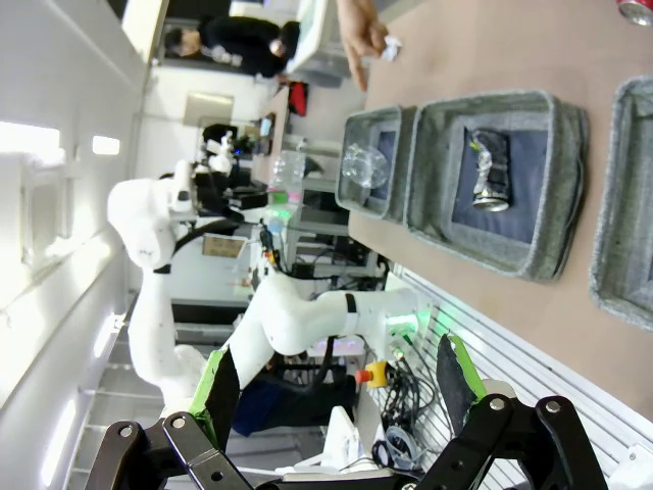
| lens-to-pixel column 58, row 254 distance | 8 ft |
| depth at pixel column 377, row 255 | 9 ft |
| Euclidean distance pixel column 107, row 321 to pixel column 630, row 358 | 16 ft |
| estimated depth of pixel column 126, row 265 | 16 ft |
